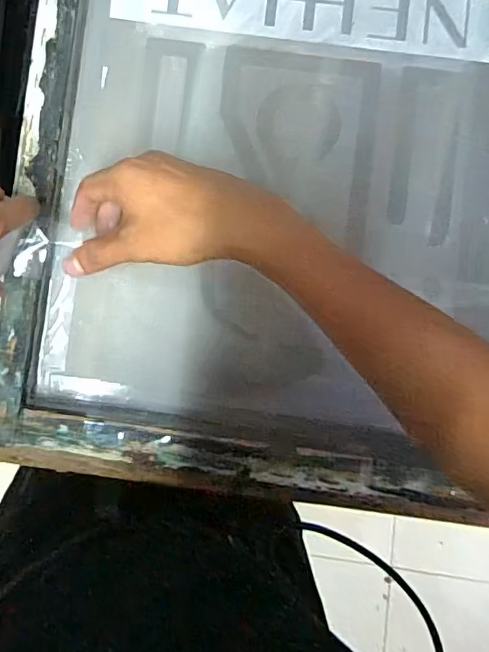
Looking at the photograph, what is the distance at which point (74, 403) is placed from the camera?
42.3 cm

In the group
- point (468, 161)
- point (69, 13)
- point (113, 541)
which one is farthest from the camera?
point (468, 161)

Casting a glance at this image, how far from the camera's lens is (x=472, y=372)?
300mm

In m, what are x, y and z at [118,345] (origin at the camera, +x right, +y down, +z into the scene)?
(-0.113, 0.016, 0.434)

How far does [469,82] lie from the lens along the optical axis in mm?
450

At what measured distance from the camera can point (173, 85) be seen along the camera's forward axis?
403 millimetres

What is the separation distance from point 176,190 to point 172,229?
2.3cm

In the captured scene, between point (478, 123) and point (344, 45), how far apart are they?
0.444 ft

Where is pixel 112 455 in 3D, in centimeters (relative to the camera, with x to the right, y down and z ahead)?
(-10.6, 9.8, 40.0)

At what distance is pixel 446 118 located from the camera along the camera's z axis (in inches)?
17.54

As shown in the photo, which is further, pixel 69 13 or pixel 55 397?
pixel 55 397

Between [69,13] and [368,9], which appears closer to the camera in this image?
[69,13]

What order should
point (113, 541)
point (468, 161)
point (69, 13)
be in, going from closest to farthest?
point (69, 13) → point (113, 541) → point (468, 161)

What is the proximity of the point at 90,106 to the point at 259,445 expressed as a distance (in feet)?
1.028

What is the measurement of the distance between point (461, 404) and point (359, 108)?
0.854 ft

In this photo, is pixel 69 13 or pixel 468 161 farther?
pixel 468 161

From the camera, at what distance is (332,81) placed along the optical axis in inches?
16.77

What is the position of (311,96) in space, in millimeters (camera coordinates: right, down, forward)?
(58, -201, 424)

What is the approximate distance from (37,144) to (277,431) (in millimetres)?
297

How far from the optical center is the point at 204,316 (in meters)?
0.442

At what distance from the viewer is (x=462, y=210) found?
1.519 ft

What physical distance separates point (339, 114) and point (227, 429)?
0.284 meters

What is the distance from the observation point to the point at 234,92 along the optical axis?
414 mm
